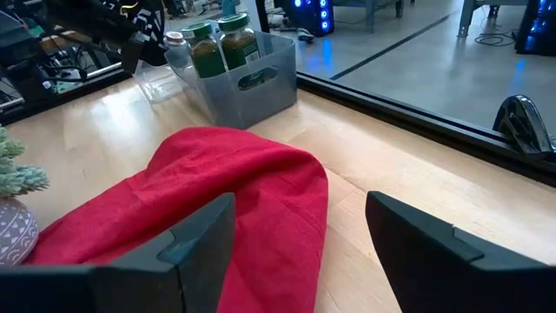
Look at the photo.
For a straight-on approach to the green-lidded jar located at (197,33), shift the end effector 13.0 cm to the left and 8.3 cm up.
The red cloth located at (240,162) is at a depth of 21.9 cm.
For the fingertips to be even with the spiky green plant, the arm must advance 12.2 cm.
The along-axis distance from the fingertips to the green-lidded jar located at (197,33) works out to 36.1 cm.
In this image, the red cloth sits on the gripper's left.
Measured against the claw, the spiky green plant lies left.
